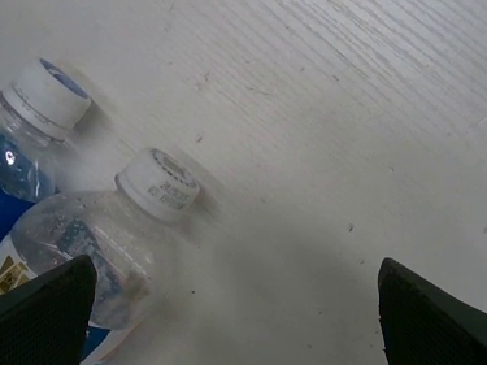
Suppose the bottle located at column 118, row 226 and a cup placed at the exact middle of the image trade positions. Which way does the cup travel, left or right?
Options: right | left
left
If air were blown at the bottle located at column 118, row 226 from the outside inward toward the photo's middle, which way would the bottle located at column 118, row 226 be pushed, right or left?
Options: right | left
right
